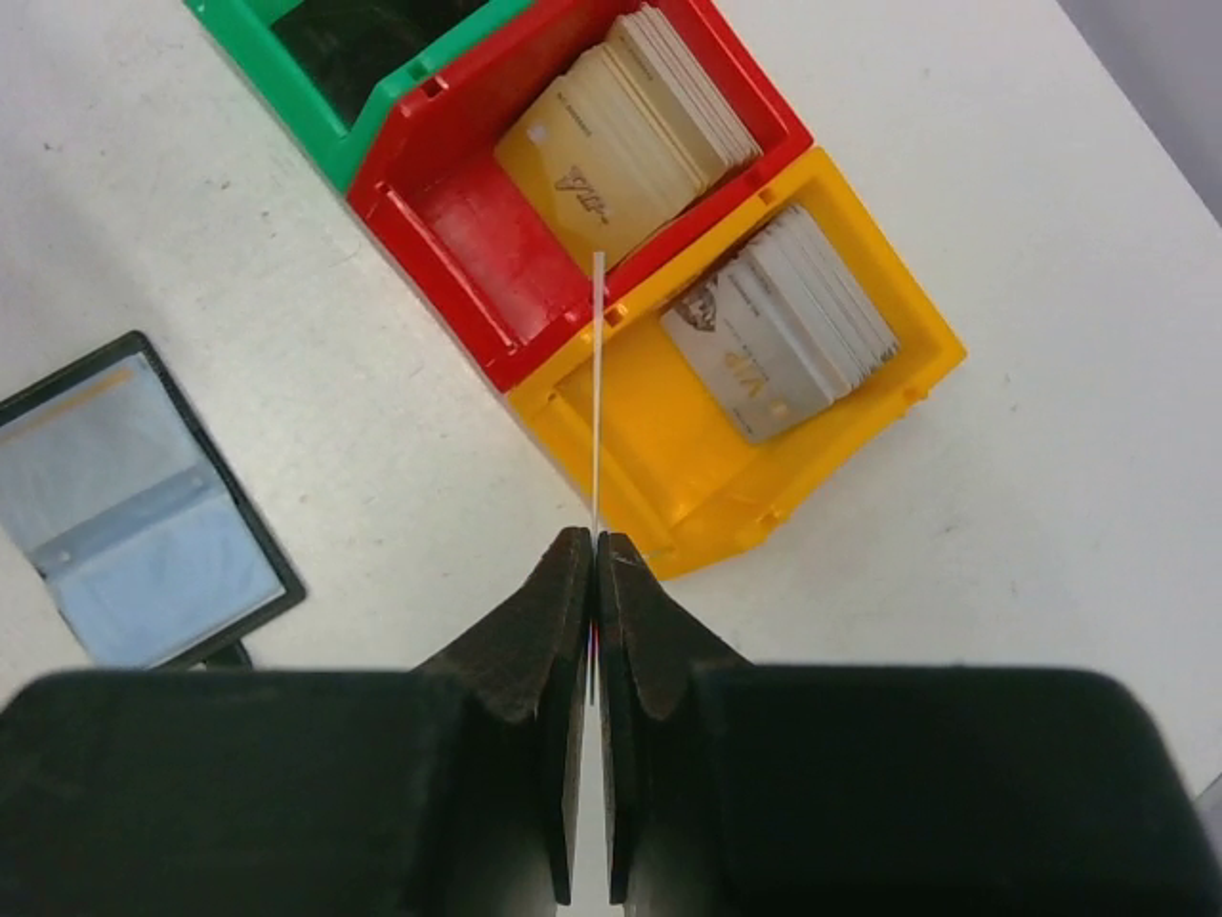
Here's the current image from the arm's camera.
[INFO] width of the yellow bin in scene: 11.8 centimeters
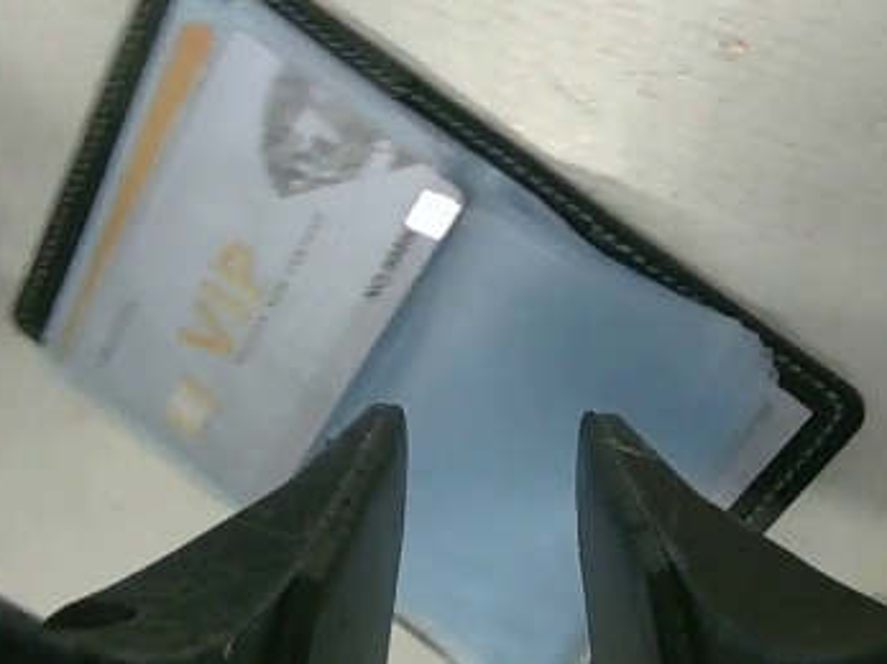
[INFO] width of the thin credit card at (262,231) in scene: 6.4 centimeters
